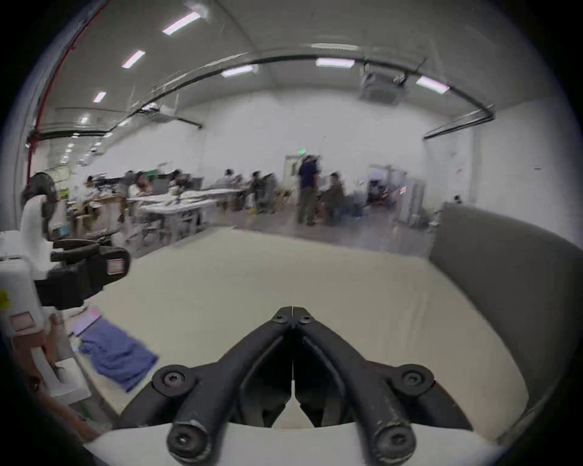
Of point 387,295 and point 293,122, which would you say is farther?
point 293,122

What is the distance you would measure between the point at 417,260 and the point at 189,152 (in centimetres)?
1007.5

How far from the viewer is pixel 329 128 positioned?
606.3 centimetres

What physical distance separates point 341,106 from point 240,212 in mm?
5871

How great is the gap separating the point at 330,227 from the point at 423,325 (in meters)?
3.72

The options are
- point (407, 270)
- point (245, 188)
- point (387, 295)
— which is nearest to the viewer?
point (387, 295)

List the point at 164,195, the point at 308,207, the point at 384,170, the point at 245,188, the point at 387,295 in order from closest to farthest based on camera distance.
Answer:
the point at 387,295
the point at 164,195
the point at 308,207
the point at 245,188
the point at 384,170

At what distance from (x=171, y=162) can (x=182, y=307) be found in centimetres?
1066.9

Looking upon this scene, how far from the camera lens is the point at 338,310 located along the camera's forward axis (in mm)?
625

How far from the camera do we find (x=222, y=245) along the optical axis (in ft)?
3.77

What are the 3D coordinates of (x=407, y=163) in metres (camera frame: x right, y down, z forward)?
(4.848, -2.900, 5.753)

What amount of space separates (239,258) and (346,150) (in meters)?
6.75

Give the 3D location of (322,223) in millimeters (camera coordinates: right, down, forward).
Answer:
(805, -251, 4497)

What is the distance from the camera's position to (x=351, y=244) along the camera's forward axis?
124.38 inches

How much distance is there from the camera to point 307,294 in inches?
28.61

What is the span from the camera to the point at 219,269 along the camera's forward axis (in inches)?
33.23

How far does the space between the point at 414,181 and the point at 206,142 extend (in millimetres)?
9313

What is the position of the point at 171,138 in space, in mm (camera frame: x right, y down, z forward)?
(-6945, -5470, 7419)

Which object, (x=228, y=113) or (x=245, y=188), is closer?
(x=245, y=188)

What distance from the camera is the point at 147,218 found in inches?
78.93

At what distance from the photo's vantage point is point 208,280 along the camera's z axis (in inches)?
29.08

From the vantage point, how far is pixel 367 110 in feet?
17.96

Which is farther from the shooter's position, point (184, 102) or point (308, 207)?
point (184, 102)
